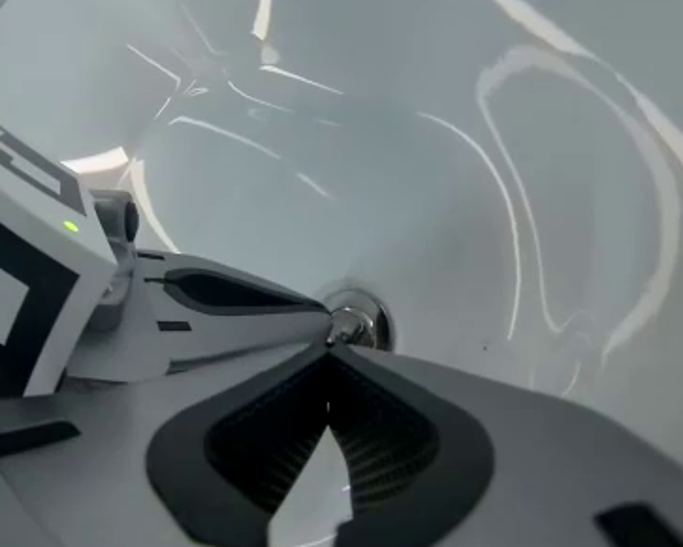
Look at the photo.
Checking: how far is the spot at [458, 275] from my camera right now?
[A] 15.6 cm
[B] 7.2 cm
[A] 15.6 cm
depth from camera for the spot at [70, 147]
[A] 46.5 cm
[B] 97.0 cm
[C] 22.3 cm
[A] 46.5 cm
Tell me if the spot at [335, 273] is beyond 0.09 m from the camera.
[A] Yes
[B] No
[A] Yes
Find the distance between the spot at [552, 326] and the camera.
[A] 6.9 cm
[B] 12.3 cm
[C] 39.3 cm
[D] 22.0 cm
[B] 12.3 cm
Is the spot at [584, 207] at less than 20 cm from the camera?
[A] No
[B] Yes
[B] Yes
